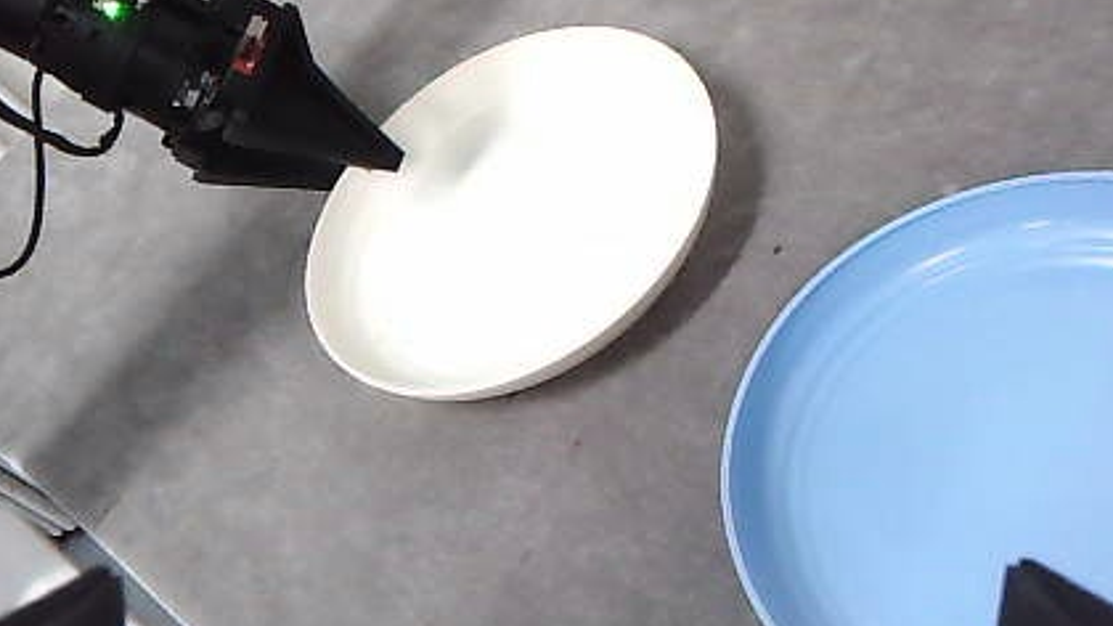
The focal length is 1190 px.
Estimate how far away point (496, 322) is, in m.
0.507
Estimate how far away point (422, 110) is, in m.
0.586
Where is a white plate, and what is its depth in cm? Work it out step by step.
Position in the image: (473, 271)
Edge pixels: (355, 376), (677, 53)
Span in the image = √((677 − 355)² + (376 − 53)²) = 456 px
True span ≈ 19.5 cm
Distance = focal length × true span / span in the image = 1190 × 19.5 / 456 = 50.9 cm
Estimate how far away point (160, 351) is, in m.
0.603
